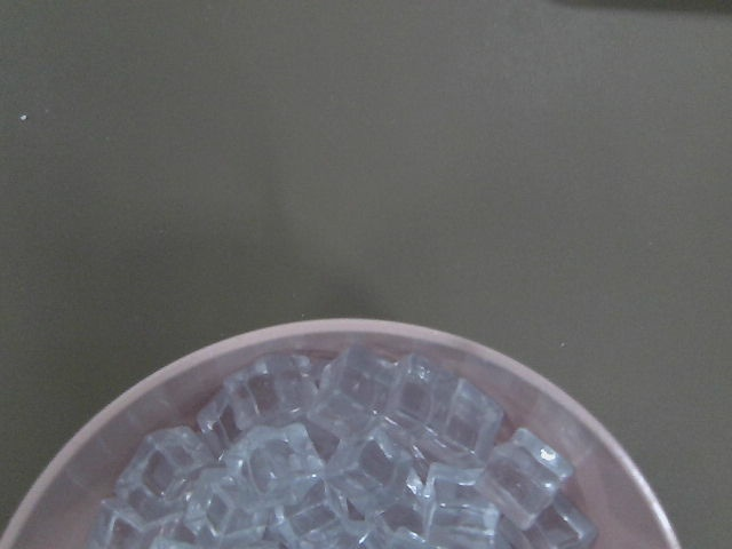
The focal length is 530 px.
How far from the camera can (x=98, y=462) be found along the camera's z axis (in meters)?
0.162

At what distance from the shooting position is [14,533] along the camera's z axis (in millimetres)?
138

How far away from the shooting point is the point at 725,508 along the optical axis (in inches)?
9.90

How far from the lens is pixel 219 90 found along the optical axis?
247 millimetres

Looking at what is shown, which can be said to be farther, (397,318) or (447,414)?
(397,318)

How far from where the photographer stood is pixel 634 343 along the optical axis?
25.4 cm

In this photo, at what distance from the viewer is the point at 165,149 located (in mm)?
244

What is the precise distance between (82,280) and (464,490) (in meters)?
0.185

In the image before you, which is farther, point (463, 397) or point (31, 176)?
point (31, 176)

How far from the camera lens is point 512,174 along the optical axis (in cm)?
25.4

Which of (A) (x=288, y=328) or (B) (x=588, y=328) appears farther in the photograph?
(B) (x=588, y=328)

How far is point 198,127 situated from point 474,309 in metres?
0.153

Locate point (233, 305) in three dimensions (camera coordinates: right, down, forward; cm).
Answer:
(-6.0, 1.3, 24.2)

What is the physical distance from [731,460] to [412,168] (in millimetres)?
207

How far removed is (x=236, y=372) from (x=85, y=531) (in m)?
0.071

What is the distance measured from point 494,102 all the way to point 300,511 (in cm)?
19.9

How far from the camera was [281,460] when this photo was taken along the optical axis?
0.598 ft

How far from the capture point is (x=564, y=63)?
0.260 m

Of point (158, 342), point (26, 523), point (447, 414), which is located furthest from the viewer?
point (158, 342)

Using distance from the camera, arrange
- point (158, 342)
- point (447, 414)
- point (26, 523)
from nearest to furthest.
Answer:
point (26, 523) → point (447, 414) → point (158, 342)

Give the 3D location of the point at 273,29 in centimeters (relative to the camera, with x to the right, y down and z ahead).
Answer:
(-4.4, -11.7, 25.1)

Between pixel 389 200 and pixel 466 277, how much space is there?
5.1 centimetres

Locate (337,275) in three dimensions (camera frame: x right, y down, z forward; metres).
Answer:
(-0.013, -0.001, 0.246)
